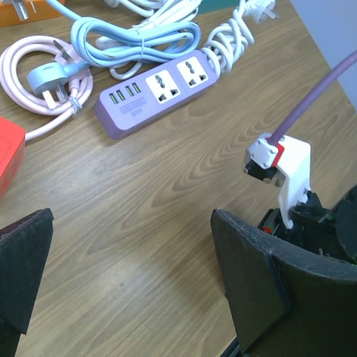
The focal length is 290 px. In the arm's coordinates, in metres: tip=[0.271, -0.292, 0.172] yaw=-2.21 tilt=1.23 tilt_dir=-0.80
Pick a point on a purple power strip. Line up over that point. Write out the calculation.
Purple power strip: pixel (160, 89)
Going straight down, the gripper lands at: (73, 243)
Offset right in the picture ≈ 0.080 m
Offset up in the picture ≈ 0.173 m
Picture right, in the arm's axes = (cos(yaw), sin(yaw)) = (cos(-2.21), sin(-2.21)) = (-0.597, -0.803)
Picture up, in the arm's axes = (-sin(yaw), cos(yaw)) = (0.803, -0.597)
Move = offset right · picture right + offset up · picture up = 0.080 · (-0.597, -0.803) + 0.173 · (0.803, -0.597) = (0.091, -0.168) m
New position = tip + move = (0.271, -0.292) + (0.091, -0.168) = (0.362, -0.460) m
Distance to move = √(0.091² + (-0.168)²) = 0.191 m
Lined up to begin with (within 0.02 m)? 0.191 ≥ 0.02, so no
